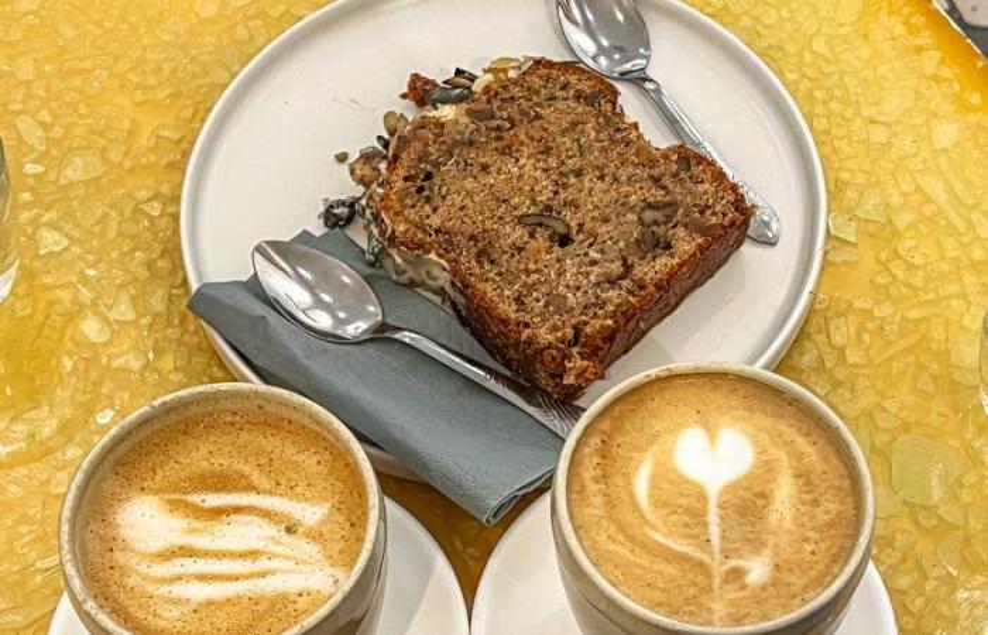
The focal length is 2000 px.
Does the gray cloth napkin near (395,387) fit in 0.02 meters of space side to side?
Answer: Nope.
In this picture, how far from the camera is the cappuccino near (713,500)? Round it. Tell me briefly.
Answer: Its depth is about 0.51 meters.
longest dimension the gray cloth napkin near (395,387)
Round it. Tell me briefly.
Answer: It's 0.11 meters long.
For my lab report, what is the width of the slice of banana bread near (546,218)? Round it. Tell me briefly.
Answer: Best guess: 0.09 meters.
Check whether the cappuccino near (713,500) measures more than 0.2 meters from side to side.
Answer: Nope.
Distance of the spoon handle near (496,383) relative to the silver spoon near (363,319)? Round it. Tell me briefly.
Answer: 0.05 meters or so.
